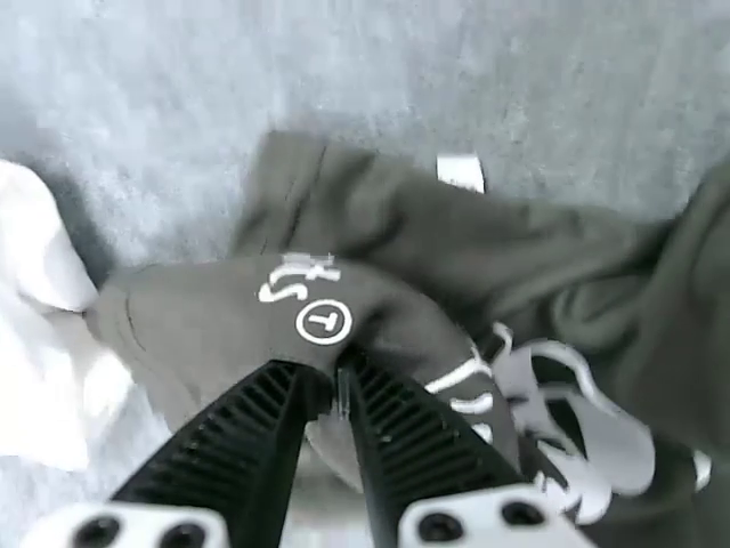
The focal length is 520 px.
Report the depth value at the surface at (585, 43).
167 millimetres
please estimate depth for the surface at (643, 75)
167 millimetres
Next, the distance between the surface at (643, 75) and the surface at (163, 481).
177 millimetres
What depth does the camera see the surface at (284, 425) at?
104 millimetres
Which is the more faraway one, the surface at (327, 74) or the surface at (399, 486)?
the surface at (327, 74)
